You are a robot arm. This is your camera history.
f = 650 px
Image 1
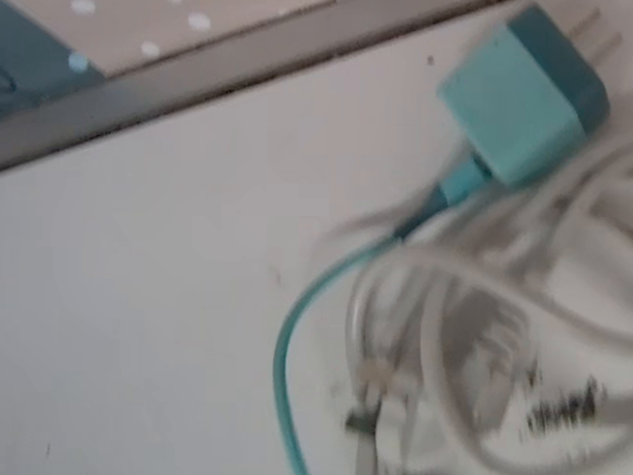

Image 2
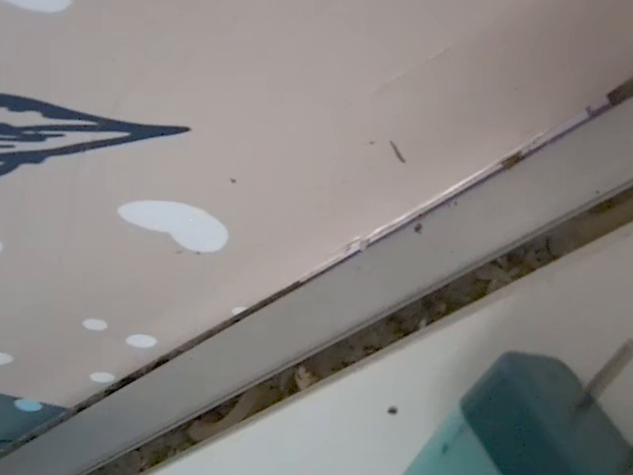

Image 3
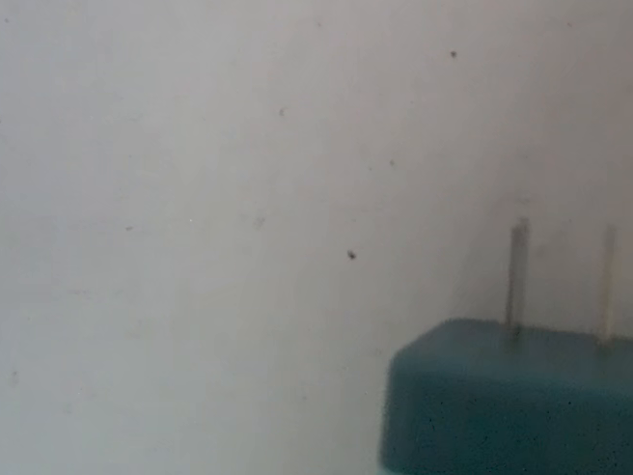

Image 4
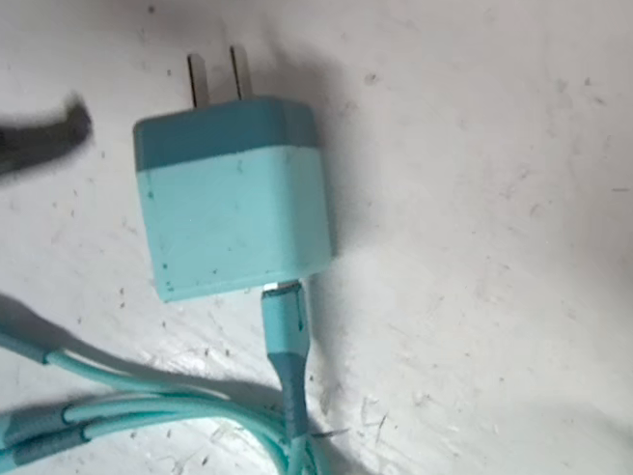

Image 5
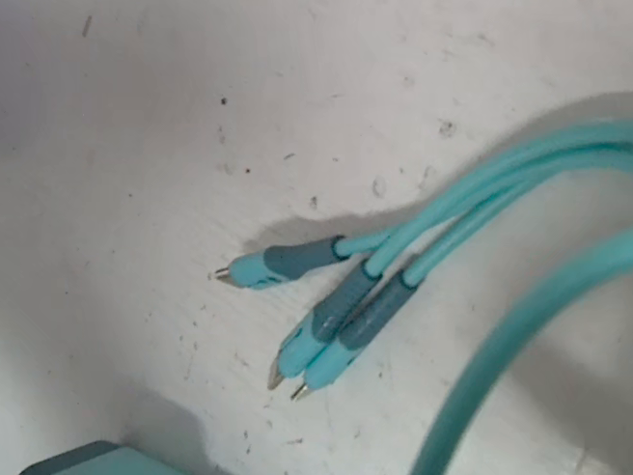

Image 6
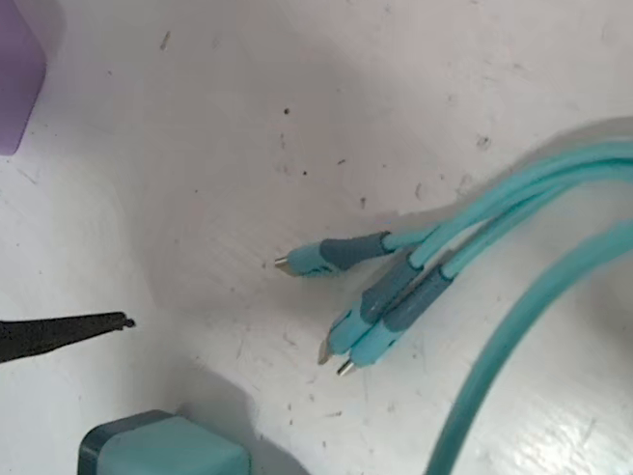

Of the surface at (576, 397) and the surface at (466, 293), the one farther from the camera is the surface at (466, 293).
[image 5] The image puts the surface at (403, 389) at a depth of 14.4 cm.
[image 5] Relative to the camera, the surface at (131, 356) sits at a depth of 21.9 cm.
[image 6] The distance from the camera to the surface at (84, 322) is 22.7 cm.
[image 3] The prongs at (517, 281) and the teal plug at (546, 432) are 2.9 cm apart.
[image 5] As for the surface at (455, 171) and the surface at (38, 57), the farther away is the surface at (38, 57).
